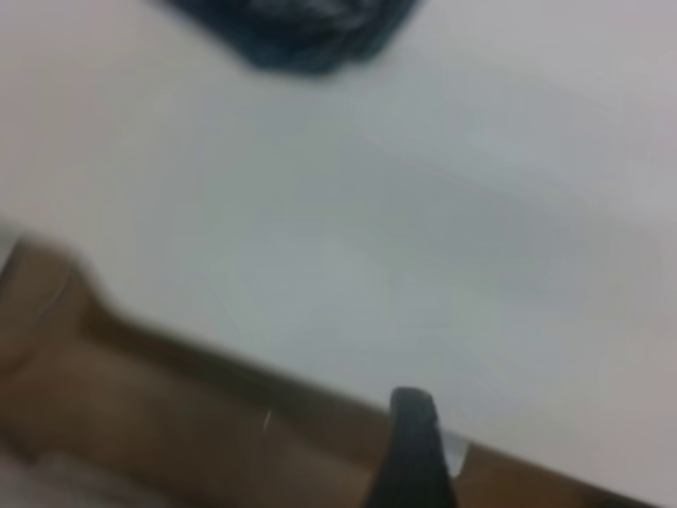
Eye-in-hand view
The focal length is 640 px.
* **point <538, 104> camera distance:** 0.425 metres
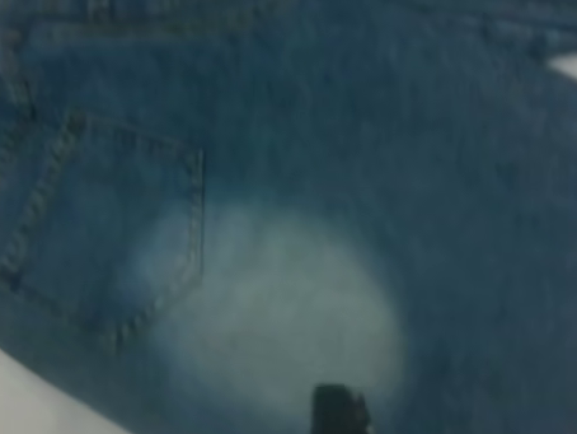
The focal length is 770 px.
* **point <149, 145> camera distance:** 0.441 metres
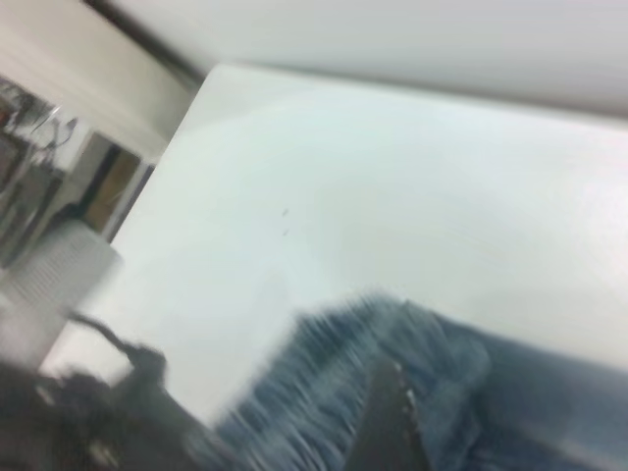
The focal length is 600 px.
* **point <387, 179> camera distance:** 0.542 metres
